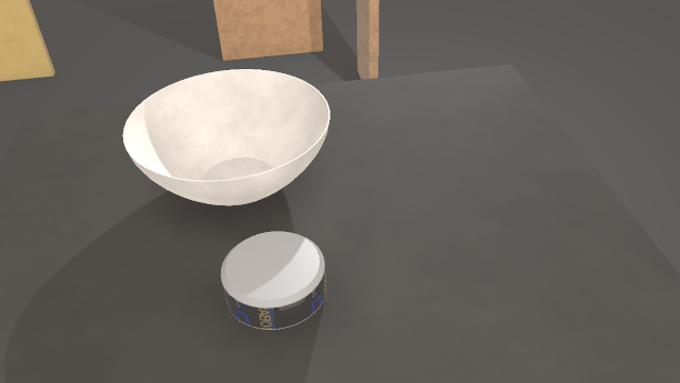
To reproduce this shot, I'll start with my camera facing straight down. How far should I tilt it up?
51°.
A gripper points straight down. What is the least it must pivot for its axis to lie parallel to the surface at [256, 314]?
0°.
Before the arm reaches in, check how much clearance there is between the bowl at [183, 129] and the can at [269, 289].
3.7 centimeters.
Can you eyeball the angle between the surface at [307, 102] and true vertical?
25°.
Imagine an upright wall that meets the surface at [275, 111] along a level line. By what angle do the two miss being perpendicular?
51°.
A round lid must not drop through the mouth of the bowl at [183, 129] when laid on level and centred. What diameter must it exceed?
19.4 centimeters.
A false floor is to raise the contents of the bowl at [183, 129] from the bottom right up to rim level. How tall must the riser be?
7.5 centimeters.
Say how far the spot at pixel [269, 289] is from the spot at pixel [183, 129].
25.4 centimeters.
